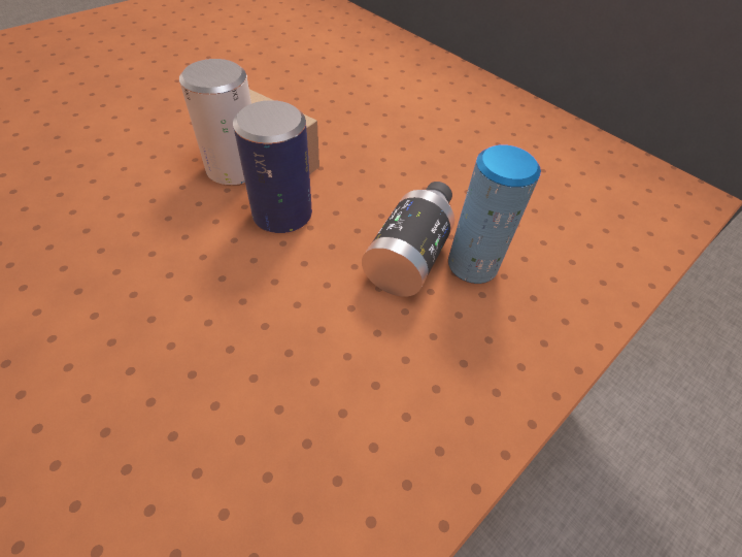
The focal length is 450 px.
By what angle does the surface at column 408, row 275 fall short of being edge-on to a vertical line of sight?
0 deg.
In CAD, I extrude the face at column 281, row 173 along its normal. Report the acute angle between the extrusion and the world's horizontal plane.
0 deg.
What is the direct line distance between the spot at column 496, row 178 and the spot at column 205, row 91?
29.1 cm.
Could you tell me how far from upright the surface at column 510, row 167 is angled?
90 deg.
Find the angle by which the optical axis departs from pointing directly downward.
38 deg.
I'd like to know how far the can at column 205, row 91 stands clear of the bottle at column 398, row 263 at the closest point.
18.0 cm.
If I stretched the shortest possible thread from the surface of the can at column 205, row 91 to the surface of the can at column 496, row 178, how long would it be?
24.8 cm.
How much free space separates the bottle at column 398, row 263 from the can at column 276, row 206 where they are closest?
8.7 cm.
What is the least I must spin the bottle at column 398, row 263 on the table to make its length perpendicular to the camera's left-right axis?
22 deg.
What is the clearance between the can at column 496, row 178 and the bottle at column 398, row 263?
0.6 cm.
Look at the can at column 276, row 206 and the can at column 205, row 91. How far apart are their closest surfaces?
3.5 cm.
